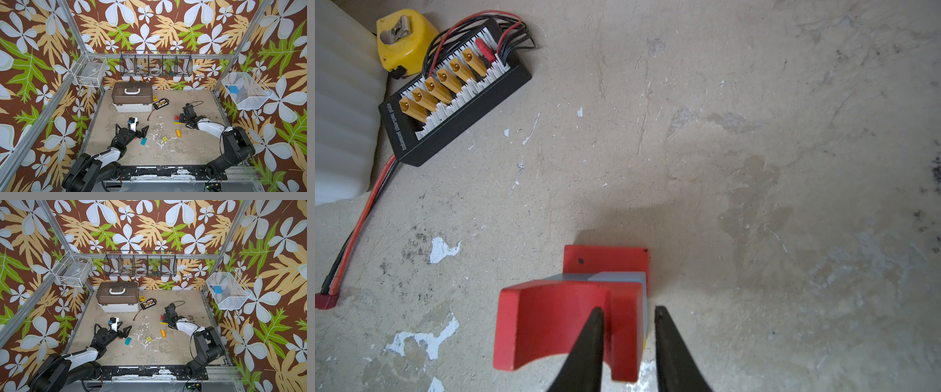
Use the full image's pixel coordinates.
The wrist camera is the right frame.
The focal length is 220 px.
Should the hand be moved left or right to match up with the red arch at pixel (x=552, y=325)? Pretty sure it's left.
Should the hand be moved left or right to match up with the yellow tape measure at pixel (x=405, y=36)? Pretty sure it's left.
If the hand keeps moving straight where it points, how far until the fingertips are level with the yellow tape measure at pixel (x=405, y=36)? About 0.203 m along the axis.
